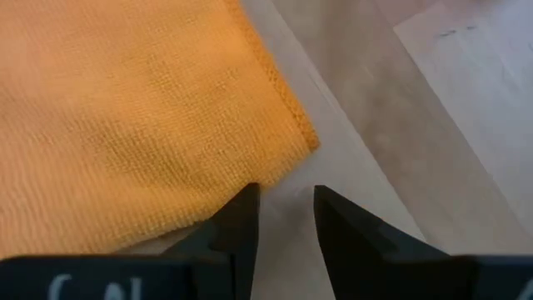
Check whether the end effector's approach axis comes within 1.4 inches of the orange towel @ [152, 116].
no
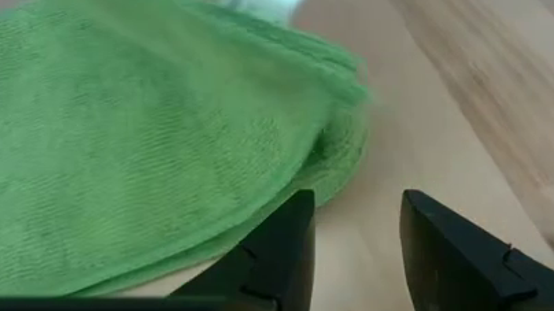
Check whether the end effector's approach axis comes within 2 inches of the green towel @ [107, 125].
no
